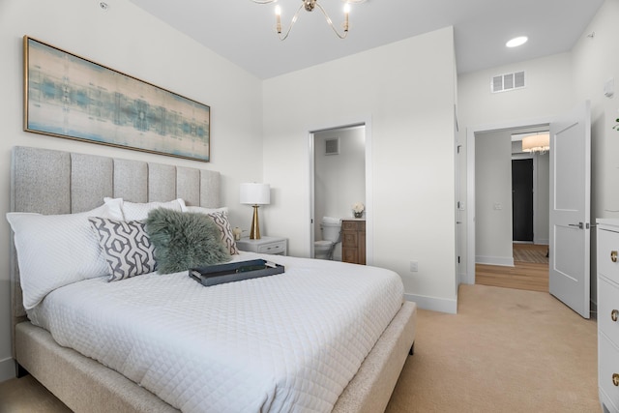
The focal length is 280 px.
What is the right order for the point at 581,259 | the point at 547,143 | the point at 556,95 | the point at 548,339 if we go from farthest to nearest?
1. the point at 547,143
2. the point at 556,95
3. the point at 581,259
4. the point at 548,339

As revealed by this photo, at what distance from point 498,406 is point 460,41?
3.28m

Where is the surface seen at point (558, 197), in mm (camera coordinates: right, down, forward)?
(2774, -97, 3139)

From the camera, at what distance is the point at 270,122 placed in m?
3.91

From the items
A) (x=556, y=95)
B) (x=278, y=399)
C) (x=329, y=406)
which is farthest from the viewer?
(x=556, y=95)

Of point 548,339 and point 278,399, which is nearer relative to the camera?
point 278,399

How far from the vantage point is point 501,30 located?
2818 mm

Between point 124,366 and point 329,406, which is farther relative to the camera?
point 124,366

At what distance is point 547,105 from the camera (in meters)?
3.35

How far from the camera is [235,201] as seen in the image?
11.4 ft

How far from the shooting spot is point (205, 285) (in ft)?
4.94

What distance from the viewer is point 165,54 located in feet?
8.79

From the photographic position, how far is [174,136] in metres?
2.71

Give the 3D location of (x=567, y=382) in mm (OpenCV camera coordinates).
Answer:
(1554, 1061, 1698)

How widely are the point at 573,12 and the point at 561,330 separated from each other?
2855 mm

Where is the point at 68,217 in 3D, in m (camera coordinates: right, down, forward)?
(-1.48, 0.07, 1.72)

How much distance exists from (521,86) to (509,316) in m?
2.74

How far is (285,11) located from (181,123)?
142cm

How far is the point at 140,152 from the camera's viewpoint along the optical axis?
2.44 metres

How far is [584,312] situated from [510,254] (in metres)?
2.24

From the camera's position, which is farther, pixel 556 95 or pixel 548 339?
pixel 556 95

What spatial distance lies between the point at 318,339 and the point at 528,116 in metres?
3.92

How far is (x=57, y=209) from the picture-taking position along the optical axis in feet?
6.07
